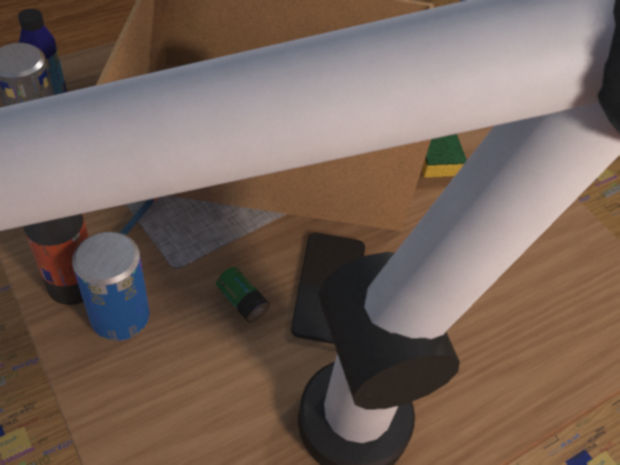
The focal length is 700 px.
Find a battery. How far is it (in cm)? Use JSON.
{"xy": [242, 294], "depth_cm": 79.7}
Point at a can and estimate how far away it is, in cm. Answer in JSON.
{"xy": [111, 285], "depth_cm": 69.1}
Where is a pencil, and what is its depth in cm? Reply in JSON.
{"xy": [138, 216], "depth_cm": 87.8}
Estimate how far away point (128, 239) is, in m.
0.72
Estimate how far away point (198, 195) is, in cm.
90.6
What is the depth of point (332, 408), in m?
0.68
